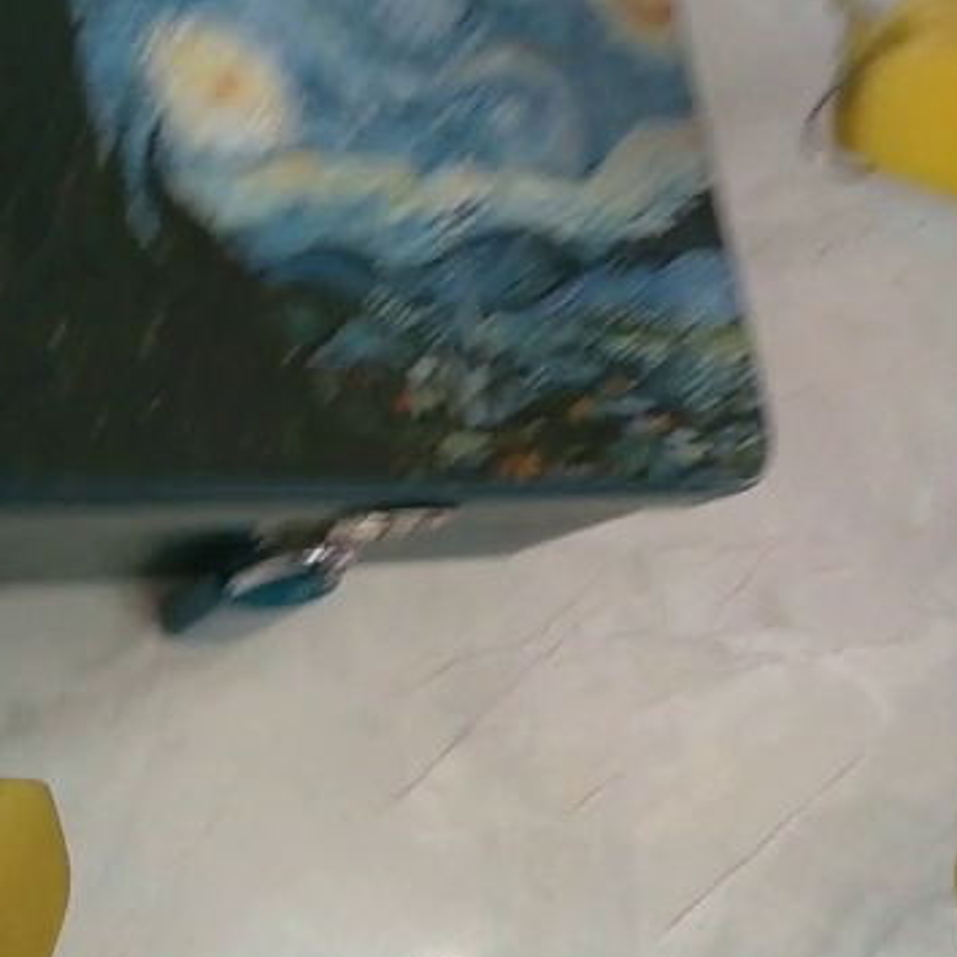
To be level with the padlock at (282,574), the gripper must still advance 3.3 in.
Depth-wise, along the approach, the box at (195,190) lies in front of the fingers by 3.0 in.
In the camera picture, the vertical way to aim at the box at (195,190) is up.
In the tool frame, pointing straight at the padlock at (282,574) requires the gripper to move down.
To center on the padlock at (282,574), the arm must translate left.
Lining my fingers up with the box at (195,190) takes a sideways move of 1.7 in to the left.
